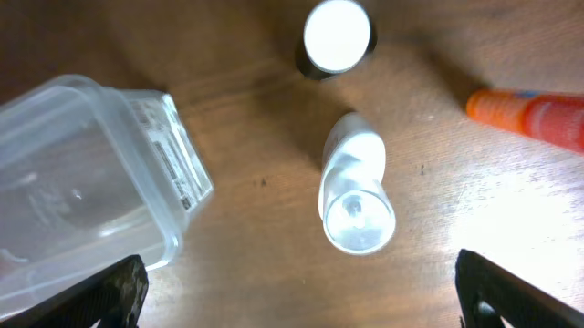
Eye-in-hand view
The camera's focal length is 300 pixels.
> The round cap at (338, 27) right of the gripper? (yes/no)
yes
> The orange tube at (540, 115) right of the gripper? (yes/no)
yes
> From the hand camera, give the orange tube at (540, 115)'s vertical offset from the gripper centerline. Use m.
Approximately 0.03 metres up.
> How far off is the round cap at (338, 27) from whoever took this picture (m)?
Somewhere near 0.13 metres.
